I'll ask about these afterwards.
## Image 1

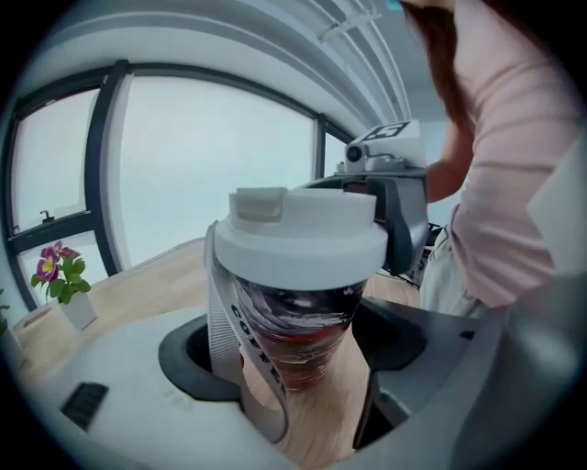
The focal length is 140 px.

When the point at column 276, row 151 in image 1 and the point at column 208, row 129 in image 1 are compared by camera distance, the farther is the point at column 276, row 151 in image 1.
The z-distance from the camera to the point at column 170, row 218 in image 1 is 648 mm.
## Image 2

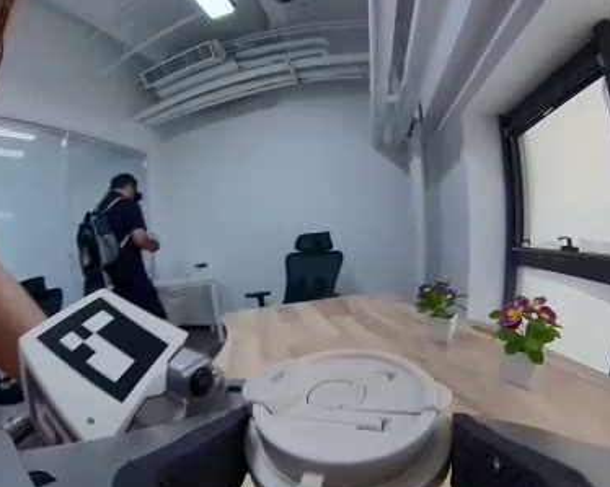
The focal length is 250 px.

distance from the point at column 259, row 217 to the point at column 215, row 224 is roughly 590 mm
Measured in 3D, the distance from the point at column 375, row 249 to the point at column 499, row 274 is 1398 mm.
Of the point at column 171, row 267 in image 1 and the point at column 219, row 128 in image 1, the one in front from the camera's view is the point at column 171, row 267 in image 1.
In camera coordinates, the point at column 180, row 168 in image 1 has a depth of 618 mm.
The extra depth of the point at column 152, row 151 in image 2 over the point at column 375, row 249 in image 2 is 603 mm.
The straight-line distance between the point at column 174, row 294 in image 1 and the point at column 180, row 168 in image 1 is 763 mm.
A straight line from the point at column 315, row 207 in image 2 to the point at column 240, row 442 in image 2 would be 2717 mm long.
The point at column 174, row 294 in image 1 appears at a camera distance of 221 mm.
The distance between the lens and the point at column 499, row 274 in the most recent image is 1263 mm.
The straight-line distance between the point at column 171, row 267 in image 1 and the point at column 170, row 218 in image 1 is 548 mm.
